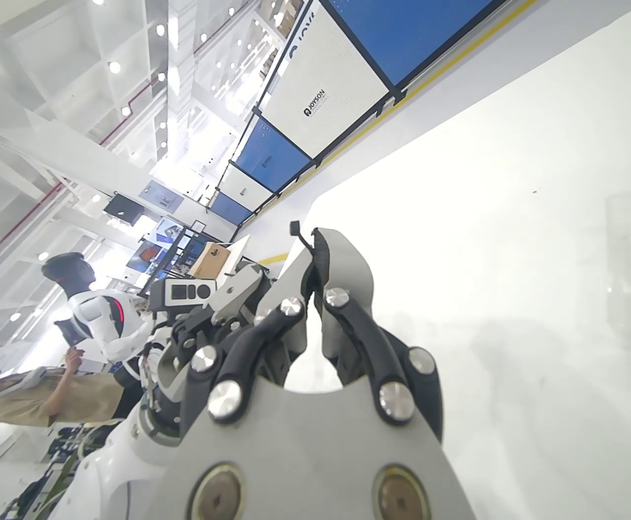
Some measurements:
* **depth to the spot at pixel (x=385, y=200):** 42.7 centimetres
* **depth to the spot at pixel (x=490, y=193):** 26.6 centimetres
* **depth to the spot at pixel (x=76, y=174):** 397.5 centimetres
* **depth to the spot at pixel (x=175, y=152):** 510.7 centimetres
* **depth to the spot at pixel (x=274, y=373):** 7.9 centimetres
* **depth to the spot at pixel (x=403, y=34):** 174.6 centimetres
